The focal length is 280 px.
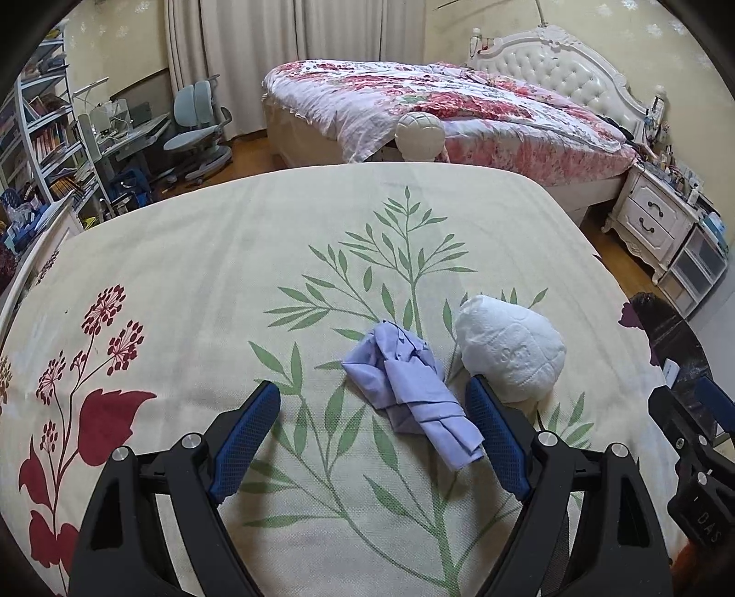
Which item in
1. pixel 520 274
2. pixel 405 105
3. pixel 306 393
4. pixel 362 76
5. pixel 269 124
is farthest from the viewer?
pixel 269 124

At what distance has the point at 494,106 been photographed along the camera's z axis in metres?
0.567

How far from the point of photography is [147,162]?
1666 millimetres

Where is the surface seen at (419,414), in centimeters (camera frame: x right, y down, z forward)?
(1.9, 3.9, 9.8)

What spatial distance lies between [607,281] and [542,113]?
2.968 feet

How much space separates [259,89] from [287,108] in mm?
1650

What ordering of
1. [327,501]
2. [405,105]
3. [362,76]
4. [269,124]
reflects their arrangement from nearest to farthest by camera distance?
[327,501] → [405,105] → [362,76] → [269,124]

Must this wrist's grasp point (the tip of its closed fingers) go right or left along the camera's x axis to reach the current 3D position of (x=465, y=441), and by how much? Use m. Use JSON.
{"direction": "right", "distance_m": 0.034}

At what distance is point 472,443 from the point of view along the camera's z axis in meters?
0.086

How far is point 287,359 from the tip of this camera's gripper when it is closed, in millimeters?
42

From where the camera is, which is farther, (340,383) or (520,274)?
(520,274)

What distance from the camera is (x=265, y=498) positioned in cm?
9.3

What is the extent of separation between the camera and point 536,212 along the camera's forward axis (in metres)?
0.230

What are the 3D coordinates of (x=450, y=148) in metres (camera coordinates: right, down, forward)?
(0.169, -0.335, 0.501)

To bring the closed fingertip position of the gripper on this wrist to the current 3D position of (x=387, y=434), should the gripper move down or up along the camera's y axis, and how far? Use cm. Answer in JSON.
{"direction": "down", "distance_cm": 1.9}

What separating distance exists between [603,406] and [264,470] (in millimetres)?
182

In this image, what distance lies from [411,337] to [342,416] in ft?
0.153

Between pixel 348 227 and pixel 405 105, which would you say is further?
pixel 405 105

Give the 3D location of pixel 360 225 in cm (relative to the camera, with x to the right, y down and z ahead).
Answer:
(-0.7, -6.2, 20.2)

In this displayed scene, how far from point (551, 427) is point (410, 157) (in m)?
0.485

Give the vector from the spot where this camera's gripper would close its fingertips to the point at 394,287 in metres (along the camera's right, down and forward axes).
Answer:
(0.015, -0.047, 0.034)

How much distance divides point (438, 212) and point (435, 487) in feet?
0.636

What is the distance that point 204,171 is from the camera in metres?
1.654

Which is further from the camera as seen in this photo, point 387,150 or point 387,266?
point 387,150

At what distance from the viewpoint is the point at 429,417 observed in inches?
3.81

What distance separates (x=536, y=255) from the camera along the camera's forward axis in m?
0.189

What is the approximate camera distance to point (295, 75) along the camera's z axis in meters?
1.069
